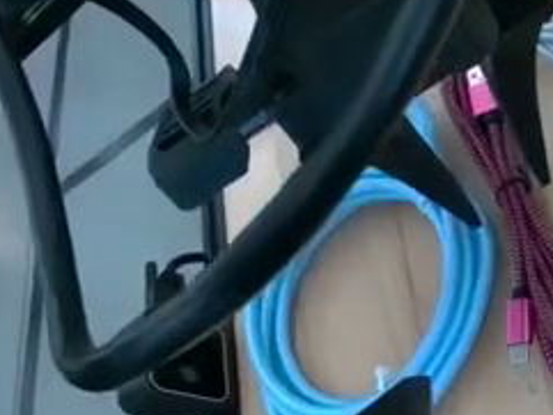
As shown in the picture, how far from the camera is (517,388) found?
0.272m

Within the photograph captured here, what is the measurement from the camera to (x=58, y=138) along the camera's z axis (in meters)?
2.761

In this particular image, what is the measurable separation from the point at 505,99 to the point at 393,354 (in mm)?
128

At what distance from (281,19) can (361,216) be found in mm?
178

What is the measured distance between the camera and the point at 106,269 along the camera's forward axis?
7.210ft

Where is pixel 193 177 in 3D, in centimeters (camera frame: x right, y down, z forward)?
(-2.5, -0.9, 25.2)

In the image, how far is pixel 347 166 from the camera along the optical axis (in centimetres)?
11.8

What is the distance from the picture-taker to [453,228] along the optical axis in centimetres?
30.7

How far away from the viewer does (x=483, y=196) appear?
1.050 feet

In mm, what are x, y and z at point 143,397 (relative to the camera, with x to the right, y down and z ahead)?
(-59, 87, 354)

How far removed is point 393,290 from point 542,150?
10.4cm

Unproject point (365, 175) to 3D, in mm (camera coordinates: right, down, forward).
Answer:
(43, -15, 357)

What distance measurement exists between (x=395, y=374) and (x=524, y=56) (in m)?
0.148

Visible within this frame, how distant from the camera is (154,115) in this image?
237.0 centimetres

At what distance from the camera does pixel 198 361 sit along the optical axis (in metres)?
0.375

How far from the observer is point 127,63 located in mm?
2633

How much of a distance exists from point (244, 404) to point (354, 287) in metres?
0.083

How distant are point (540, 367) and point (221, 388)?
0.167 m
